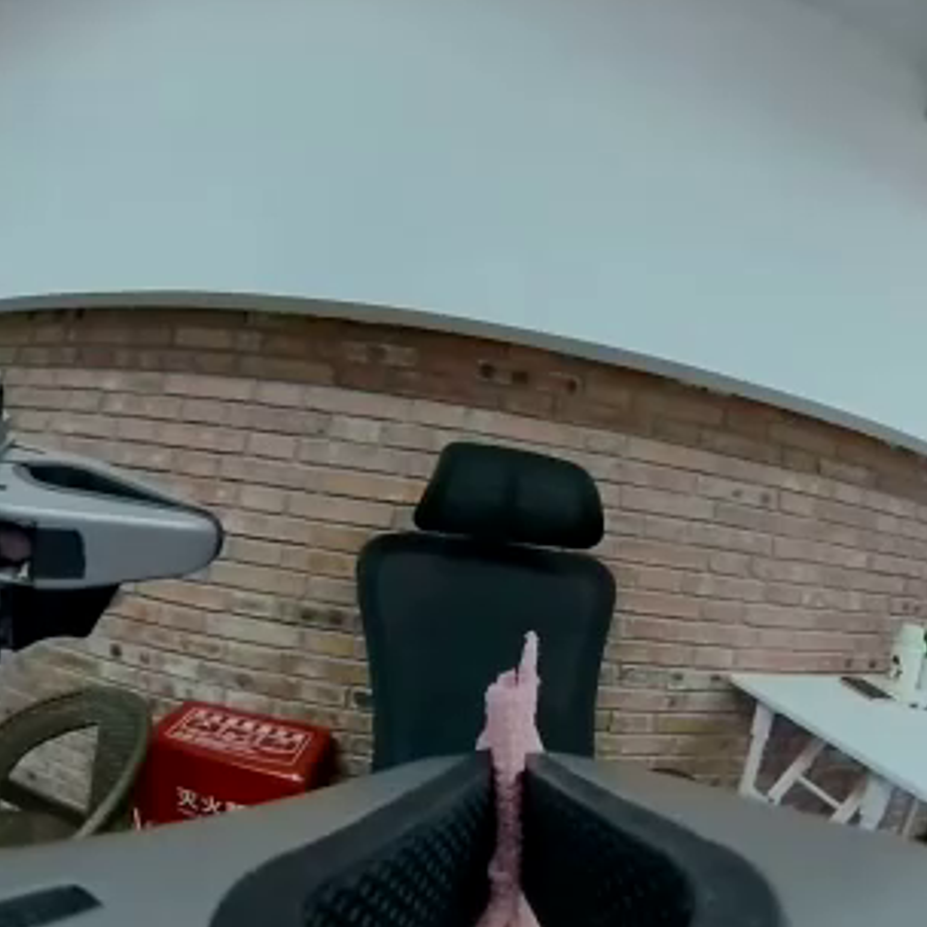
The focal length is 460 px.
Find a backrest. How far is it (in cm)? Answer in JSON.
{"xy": [449, 602], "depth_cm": 95.0}
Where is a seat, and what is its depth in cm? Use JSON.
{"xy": [117, 715], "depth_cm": 66.5}
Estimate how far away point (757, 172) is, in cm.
104.4
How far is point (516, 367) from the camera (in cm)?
112.7
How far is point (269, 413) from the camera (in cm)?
107.2
